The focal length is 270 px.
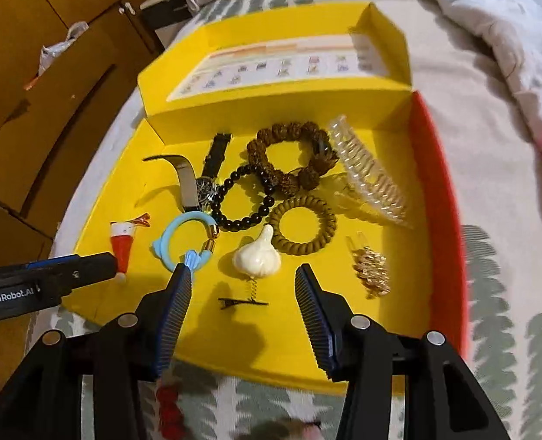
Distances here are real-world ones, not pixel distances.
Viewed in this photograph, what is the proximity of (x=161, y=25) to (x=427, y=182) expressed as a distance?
1.608 metres

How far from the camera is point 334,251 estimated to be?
210mm

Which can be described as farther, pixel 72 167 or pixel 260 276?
pixel 72 167

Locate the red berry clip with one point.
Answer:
(170,407)

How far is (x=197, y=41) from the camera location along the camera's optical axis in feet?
1.303

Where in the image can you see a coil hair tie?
[304, 224]

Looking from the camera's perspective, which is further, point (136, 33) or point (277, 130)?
point (136, 33)

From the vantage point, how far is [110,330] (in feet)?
0.206

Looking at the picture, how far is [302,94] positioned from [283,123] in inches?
1.56

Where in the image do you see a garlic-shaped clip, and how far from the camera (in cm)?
[258, 257], 19.1 cm

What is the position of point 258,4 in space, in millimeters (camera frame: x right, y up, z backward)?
(-14, 538, -517)

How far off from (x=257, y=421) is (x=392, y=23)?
16.14 inches

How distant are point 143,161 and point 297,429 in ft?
1.095

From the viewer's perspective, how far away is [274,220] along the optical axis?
230mm

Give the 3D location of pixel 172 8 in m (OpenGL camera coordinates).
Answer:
(-0.493, 1.125, -1.036)

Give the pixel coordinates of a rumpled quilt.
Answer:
[506,12]

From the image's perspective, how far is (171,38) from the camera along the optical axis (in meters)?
1.233

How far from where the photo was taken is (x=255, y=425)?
0.550ft

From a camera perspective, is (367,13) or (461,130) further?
(367,13)

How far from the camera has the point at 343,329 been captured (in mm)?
74

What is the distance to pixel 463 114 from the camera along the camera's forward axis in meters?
0.247

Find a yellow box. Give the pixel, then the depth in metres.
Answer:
(106,224), 0.260 metres
